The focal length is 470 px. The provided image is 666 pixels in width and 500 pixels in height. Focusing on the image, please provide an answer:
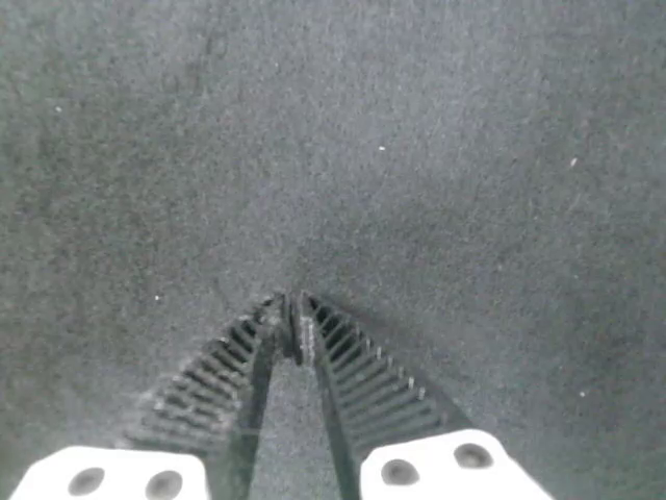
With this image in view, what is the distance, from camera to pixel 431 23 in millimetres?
113

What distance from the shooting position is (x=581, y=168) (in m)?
0.121

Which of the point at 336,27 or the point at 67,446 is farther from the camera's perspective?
the point at 67,446

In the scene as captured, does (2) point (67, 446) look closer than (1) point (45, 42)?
No

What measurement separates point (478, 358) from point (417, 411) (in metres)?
0.052

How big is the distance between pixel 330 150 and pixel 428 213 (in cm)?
3.0

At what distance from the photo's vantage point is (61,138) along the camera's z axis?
118mm

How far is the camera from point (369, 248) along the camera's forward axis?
4.90 inches

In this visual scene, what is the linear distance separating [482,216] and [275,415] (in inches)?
3.09

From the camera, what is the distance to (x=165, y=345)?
0.129 m

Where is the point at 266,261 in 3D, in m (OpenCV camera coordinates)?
(-0.016, 0.005, 0.125)

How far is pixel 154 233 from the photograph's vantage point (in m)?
0.123

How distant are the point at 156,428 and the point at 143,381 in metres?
0.055

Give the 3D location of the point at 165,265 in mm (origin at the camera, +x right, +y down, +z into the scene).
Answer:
(-42, 6, 125)

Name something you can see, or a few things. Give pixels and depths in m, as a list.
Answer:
- cloth [302, 188]: 0.121 m

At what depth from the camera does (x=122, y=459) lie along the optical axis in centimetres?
7.1

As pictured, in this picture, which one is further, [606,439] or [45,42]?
[606,439]

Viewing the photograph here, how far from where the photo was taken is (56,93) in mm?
116
